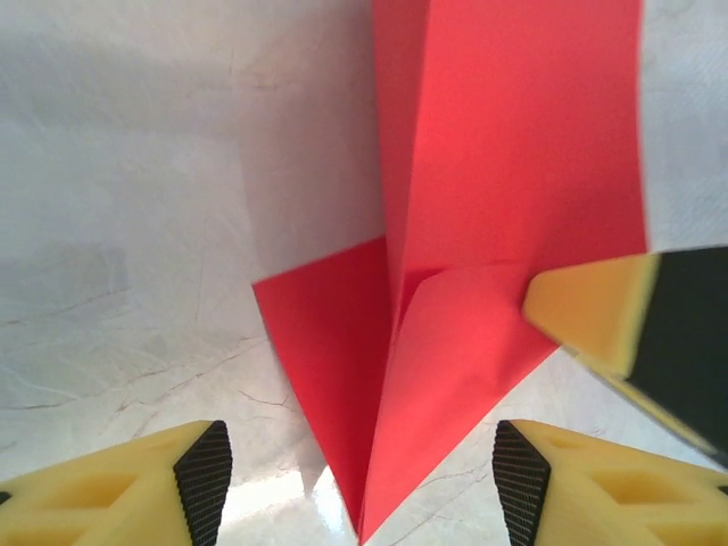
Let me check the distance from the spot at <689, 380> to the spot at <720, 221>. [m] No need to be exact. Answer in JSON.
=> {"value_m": 0.33}
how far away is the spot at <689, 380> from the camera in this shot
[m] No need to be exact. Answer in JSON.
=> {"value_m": 0.11}
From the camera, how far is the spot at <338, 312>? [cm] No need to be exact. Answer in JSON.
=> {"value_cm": 16}
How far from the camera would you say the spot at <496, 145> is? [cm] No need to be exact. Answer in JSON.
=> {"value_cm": 15}
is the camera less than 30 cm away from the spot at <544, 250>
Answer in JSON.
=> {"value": true}
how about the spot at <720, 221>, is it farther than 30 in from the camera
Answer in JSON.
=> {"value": false}
